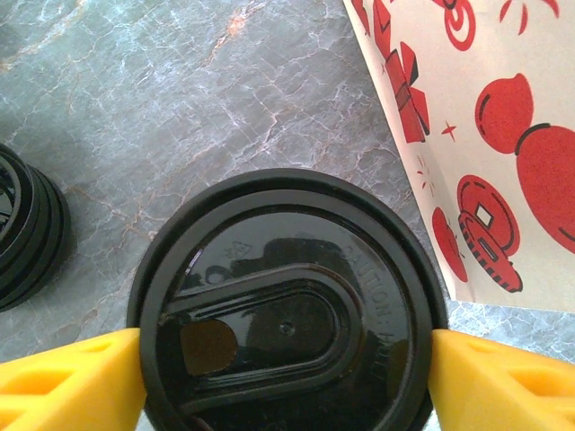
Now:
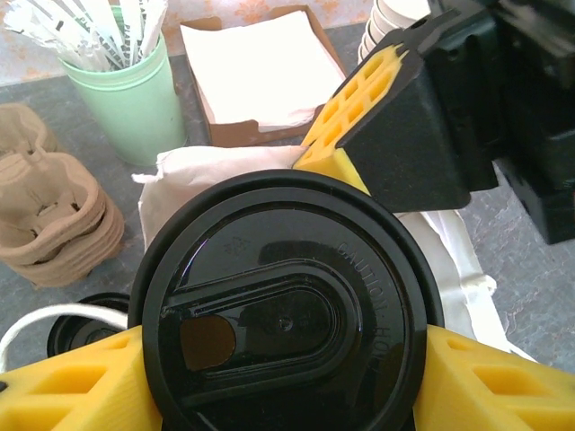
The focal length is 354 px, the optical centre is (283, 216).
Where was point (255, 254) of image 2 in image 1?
moved
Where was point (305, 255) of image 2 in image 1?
moved
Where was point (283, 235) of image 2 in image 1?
moved
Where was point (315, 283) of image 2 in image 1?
moved
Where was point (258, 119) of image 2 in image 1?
out of view
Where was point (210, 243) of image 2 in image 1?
moved
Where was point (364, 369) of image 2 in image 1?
moved
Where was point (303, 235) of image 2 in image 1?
moved
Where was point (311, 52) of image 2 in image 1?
out of view
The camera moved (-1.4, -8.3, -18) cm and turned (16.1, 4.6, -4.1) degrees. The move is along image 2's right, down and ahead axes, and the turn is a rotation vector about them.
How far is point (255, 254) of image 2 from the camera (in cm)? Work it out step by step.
In image 1: it moved, so can't triangulate
Estimated depth ≈ 9.1 cm
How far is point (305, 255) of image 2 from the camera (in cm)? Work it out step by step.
In image 1: it moved, so can't triangulate
Estimated depth ≈ 9.2 cm
